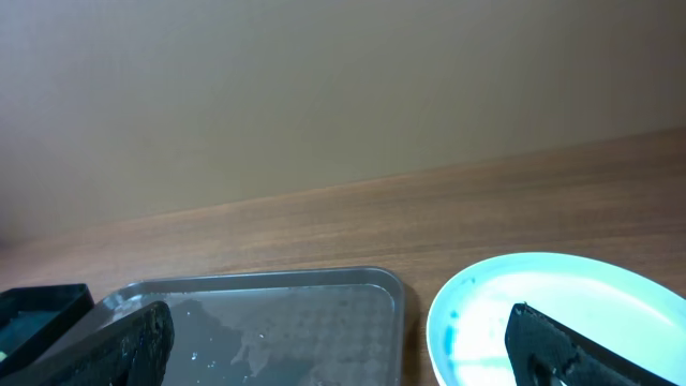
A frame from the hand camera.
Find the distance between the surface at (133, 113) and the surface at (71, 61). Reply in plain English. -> Somewhere around 12.7 centimetres.
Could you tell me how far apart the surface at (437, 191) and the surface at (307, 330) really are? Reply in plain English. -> Just about 30.1 centimetres.
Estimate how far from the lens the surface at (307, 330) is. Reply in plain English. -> The camera is 34.2 centimetres from the surface at (307, 330).
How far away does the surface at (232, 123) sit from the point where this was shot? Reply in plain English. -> It's 62.0 centimetres away.
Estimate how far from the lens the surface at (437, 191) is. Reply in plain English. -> Around 53.7 centimetres.
